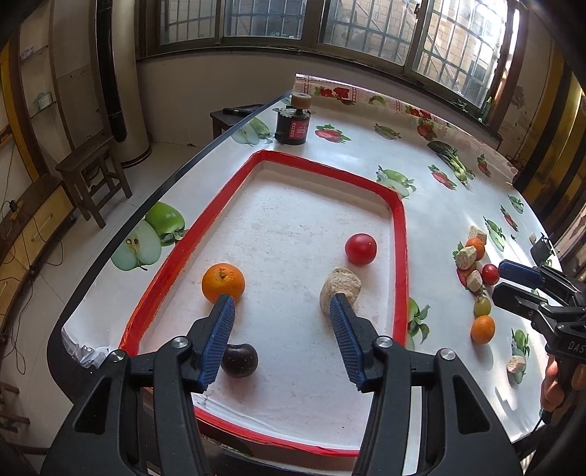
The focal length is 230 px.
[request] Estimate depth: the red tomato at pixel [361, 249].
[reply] About 8.3 inches
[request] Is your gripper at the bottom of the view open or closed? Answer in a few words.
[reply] It is open.
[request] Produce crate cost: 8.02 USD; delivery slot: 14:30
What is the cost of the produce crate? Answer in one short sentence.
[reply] The produce crate costs 8.02 USD.
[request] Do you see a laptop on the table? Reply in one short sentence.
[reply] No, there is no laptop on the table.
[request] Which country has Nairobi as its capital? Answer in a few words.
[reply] Kenya
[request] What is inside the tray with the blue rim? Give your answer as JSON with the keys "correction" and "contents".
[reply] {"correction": "The tray's rim is red, not blue.", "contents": "four roundish items: one red, one orange, one beige and one very dark"}
